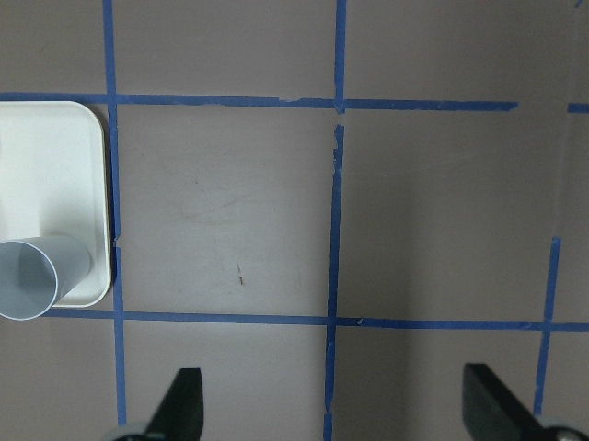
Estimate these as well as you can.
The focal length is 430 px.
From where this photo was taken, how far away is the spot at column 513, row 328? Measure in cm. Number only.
47.8
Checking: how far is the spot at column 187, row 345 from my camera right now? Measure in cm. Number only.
48.9
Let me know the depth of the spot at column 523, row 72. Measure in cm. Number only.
43.9
